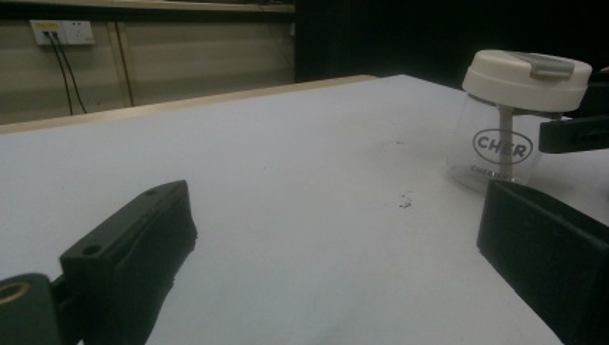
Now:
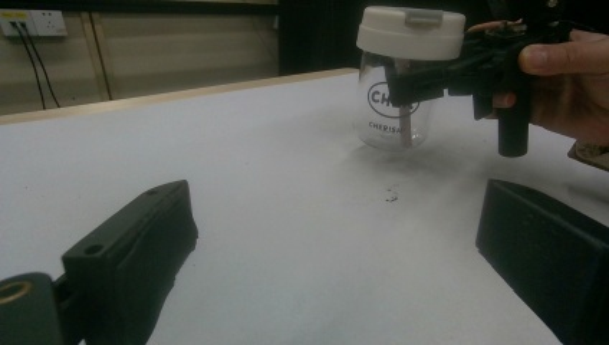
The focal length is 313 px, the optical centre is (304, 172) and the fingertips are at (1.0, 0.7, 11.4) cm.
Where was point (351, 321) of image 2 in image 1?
[361, 321]
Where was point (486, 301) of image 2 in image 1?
[496, 304]
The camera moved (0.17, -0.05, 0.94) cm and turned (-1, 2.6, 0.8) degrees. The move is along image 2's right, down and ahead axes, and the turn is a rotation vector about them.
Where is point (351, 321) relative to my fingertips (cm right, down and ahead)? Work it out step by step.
Match in image 1: (361, 321)
Lens distortion: small
Corrected for the turn = (361, 321) rotated by (1, -2.6, -0.8) degrees = (348, 313)
Parallax in y = 313 - 321 = -8 px, too small to triangulate
Estimated depth ~ 15.8 cm
Right of the camera = (x - centre x) * depth / focal length = (351 - 304) * 15.8 / 313 = 2.4 cm
Down from the camera = (y - centre y) * depth / focal length = (321 - 172) * 15.8 / 313 = 7.5 cm
Offset = (right, down, depth) - fingertips = (2.4, 7.5, 15.8) - (1.0, 0.7, 11.4) = (1.4, 6.8, 4.4) cm
Between the fingers? no
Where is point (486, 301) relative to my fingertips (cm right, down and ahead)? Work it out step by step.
Match in image 1: (496, 304)
Lens distortion: small
Corrected for the turn = (496, 304) rotated by (1, -2.6, -0.8) degrees = (477, 292)
Parallax in x = 477 - 486 = -9 px, too small to triangulate
Estimated depth ~ 17.5 cm
Right of the camera ~ 10.3 cm
Down from the camera ~ 7.3 cm
Offset = (right, down, depth) - fingertips = (10.3, 7.3, 17.5) - (1.0, 0.7, 11.4) = (9.3, 6.6, 6.1) cm
Between the fingers? no
